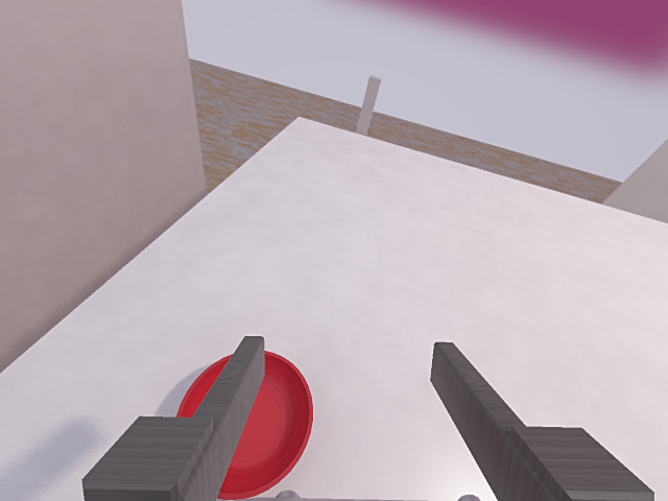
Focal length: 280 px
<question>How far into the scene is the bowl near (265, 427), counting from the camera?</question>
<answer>Roughly 21.8 cm</answer>
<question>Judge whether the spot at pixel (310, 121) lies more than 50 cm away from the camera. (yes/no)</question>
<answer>Yes</answer>
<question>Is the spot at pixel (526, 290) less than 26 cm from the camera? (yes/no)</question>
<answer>No</answer>
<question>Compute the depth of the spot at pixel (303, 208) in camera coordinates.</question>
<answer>Roughly 44.9 cm</answer>
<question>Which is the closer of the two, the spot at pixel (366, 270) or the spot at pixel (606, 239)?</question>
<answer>The spot at pixel (366, 270)</answer>
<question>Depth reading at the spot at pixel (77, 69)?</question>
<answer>Roughly 48.7 cm</answer>
